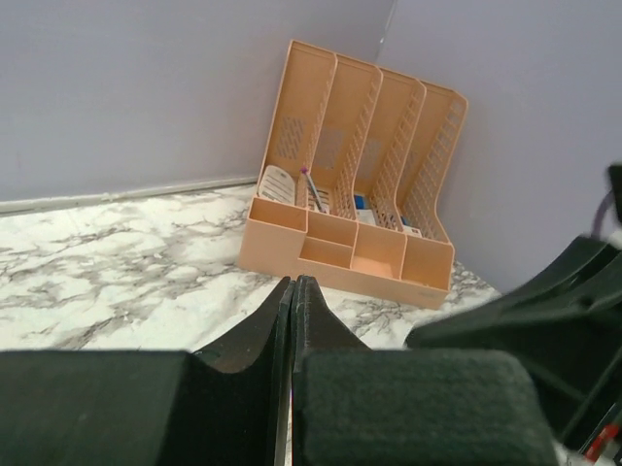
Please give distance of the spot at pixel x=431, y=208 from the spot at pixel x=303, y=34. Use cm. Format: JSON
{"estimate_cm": 39.6}
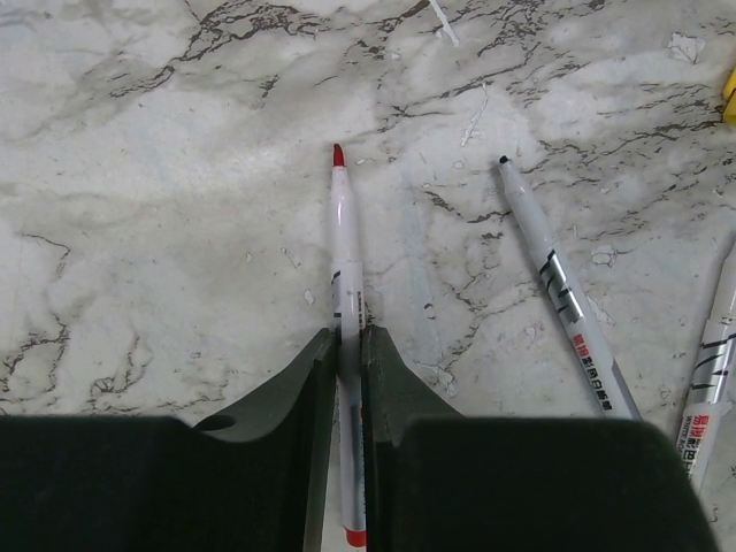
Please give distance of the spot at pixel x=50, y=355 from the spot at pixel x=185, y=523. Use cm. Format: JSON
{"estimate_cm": 14.7}
